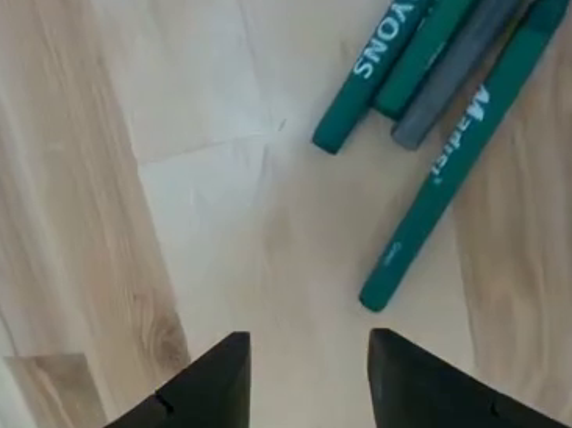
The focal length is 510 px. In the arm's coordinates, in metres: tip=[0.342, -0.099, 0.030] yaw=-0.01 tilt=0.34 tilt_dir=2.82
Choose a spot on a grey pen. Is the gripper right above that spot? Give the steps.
Grey pen: at (493, 13)
Where the gripper would land: (344, 302)
Gap right in the image ≈ 0.031 m
Gap up in the image ≈ 0.072 m
Image right, in the arm's axes = (cos(yaw), sin(yaw)) = (cos(-0.01), sin(-0.01)) = (1.000, -0.010)
Image up, in the arm's axes = (-sin(yaw), cos(yaw)) = (0.010, 1.000)
Move = gap right * image right + gap up * image up = 0.031 * (1.000, -0.010) + 0.072 * (0.010, 1.000) = (0.032, 0.072) m
Goal = tip + move = (0.342, -0.099) + (0.032, 0.072) = (0.374, -0.027) m
Distance to move = sqrt(0.032^2 + 0.072^2) = 0.079 m
Lined up (within 0.02 m)? 0.079 >= 0.02, so no
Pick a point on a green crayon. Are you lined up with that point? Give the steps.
Green crayon: at (350, 111)
Where the gripper would land: (344, 302)
Gap right in the image ≈ 0.001 m
Gap up in the image ≈ 0.052 m
Image right, in the arm's axes = (cos(yaw), sin(yaw)) = (cos(-0.01), sin(-0.01)) = (1.000, -0.010)
Image up, in the arm's axes = (-sin(yaw), cos(yaw)) = (0.010, 1.000)
Move = gap right * image right + gap up * image up = 0.001 * (1.000, -0.010) + 0.052 * (0.010, 1.000) = (0.002, 0.052) m
Goal = tip + move = (0.342, -0.099) + (0.002, 0.052) = (0.344, -0.047) m
Distance to move = sqrt(0.002^2 + 0.052^2) = 0.052 m
Lined up (within 0.02 m)? 0.052 >= 0.02, so no
